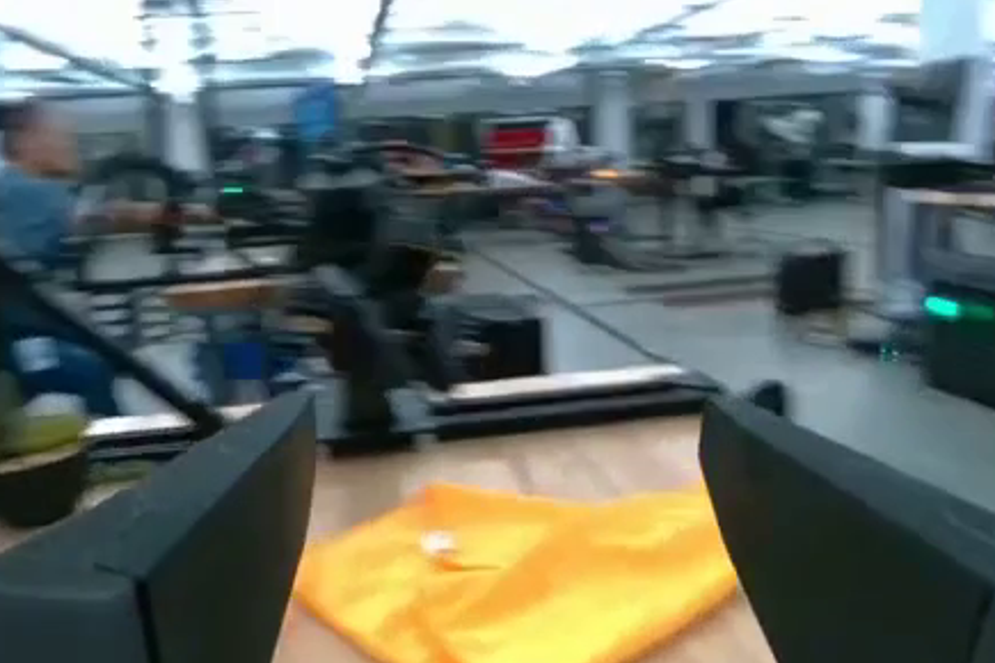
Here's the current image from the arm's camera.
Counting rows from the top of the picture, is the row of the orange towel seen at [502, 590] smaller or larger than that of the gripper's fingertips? larger
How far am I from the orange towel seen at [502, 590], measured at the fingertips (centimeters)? 38.0
